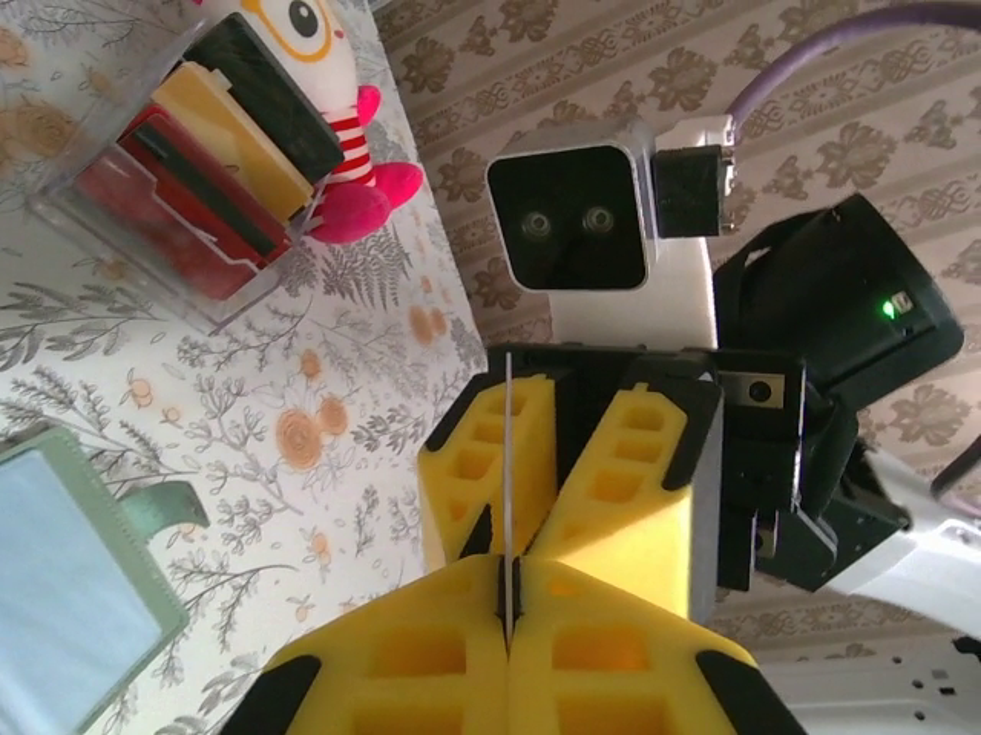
remaining end effector advance to the grey-green card holder at column 69, row 591 - 96 millimeters
the grey-green card holder at column 69, row 591 lateral side relative to the gripper - left
required vertical TCP shift to the grey-green card holder at column 69, row 591, wrist frame - down 104 millimeters
